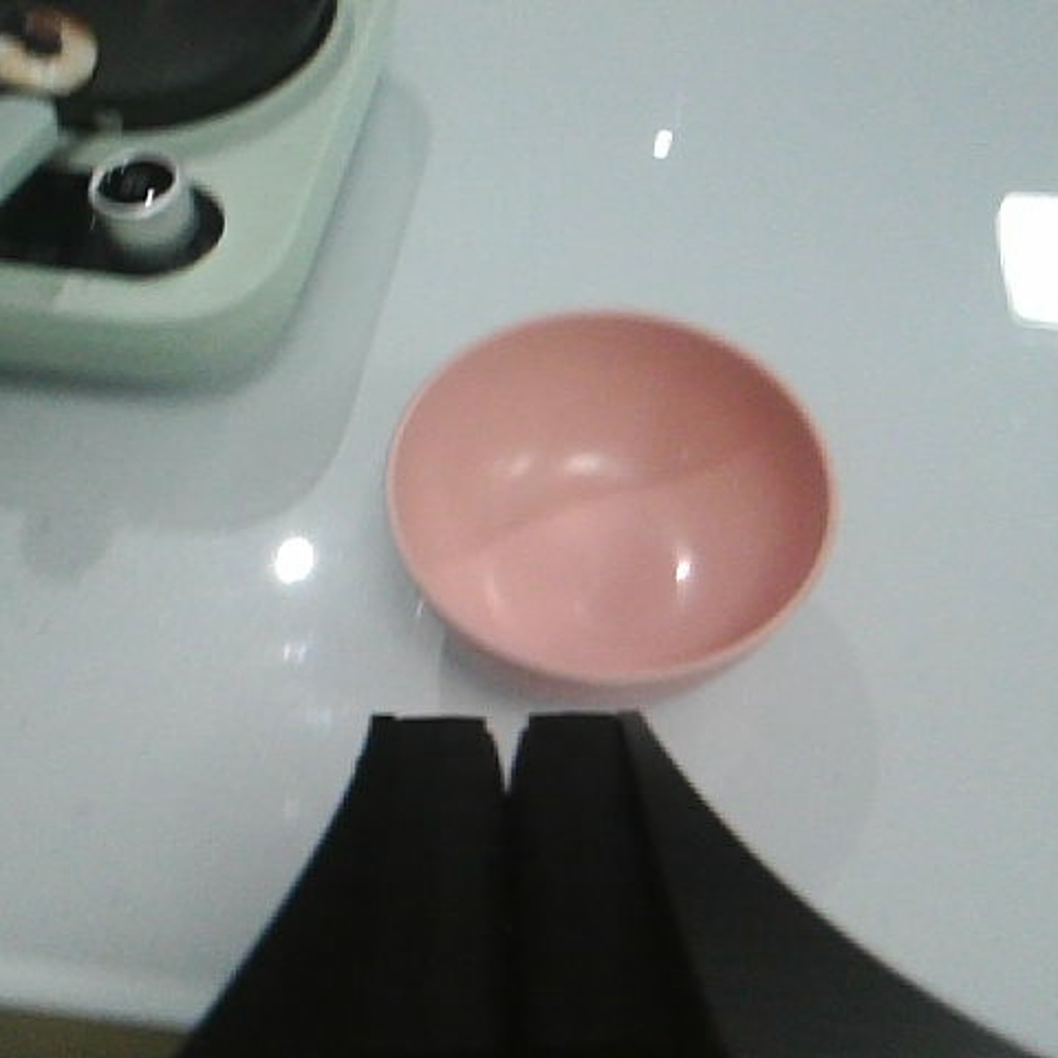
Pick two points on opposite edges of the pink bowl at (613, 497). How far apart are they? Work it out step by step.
True size ≈ 13.3 cm
Edge pixels: (389, 500), (834, 500)
Size in pixels = 834 - 389 = 445 px
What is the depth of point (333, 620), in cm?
36.6
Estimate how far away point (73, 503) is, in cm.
39.3
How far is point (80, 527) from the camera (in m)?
0.39
